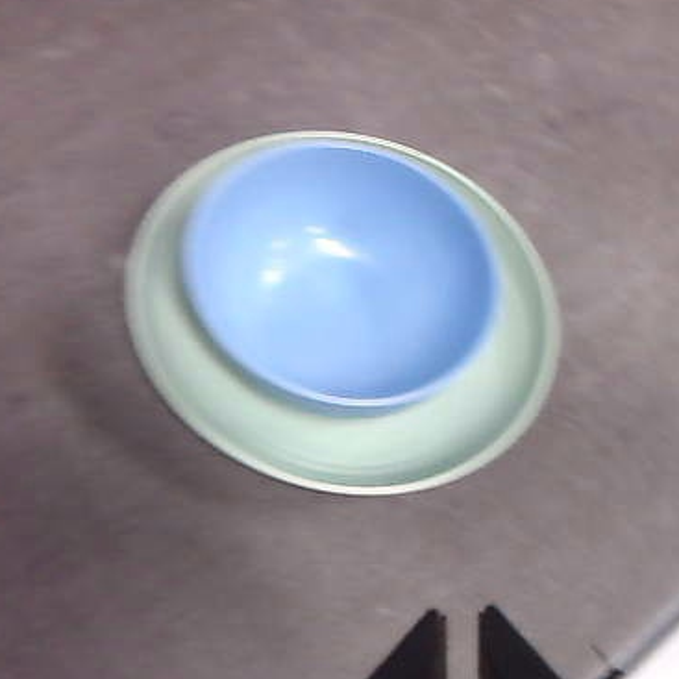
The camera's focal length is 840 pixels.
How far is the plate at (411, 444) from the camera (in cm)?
40.7
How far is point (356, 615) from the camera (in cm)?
36.5
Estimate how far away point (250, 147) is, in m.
0.438
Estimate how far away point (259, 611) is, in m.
0.356
